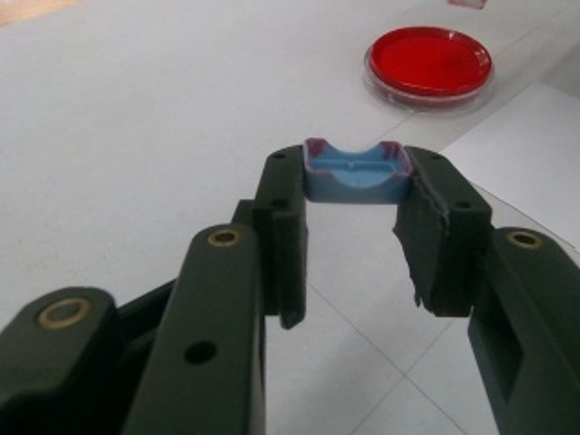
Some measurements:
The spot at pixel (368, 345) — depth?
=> 14.7cm.
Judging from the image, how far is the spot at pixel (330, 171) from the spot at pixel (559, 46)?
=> 28.0cm.
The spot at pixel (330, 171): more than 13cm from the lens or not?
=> No.
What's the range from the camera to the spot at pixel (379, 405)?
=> 13.3cm.
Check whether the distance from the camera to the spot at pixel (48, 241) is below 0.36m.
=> Yes.
